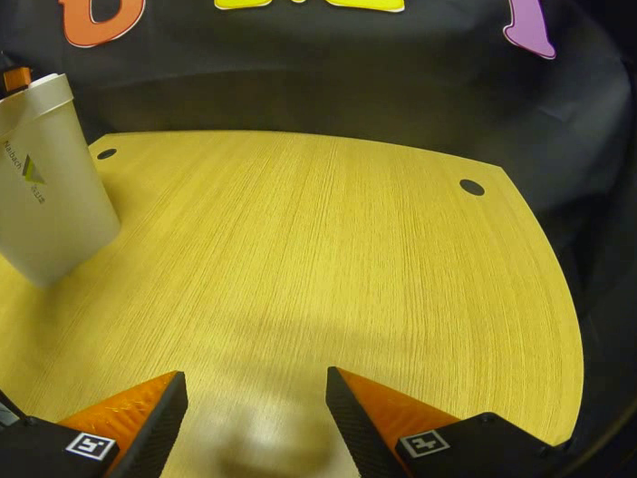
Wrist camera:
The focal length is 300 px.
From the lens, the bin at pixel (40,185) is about 20.2 centimetres away.
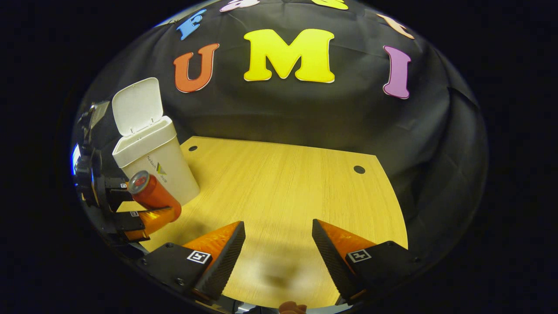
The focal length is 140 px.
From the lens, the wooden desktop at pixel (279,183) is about 45.1 centimetres away.
